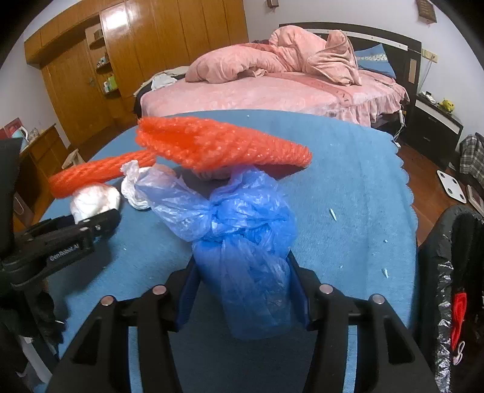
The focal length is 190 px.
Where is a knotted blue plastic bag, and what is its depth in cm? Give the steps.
Position in the image: (241, 232)
Opposite edges: (196, 263), (287, 204)
Span in pixels = √((287 − 196)² + (263 − 204)²) = 108 px
Actual span ≈ 6.3 cm
Depth = focal length × actual span / span in pixels = 190 × 6.3 / 108 = 11.1 cm
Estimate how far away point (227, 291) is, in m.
0.087
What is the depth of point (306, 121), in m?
0.265
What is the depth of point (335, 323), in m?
0.052
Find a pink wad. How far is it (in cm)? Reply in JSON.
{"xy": [273, 57], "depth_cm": 80.5}
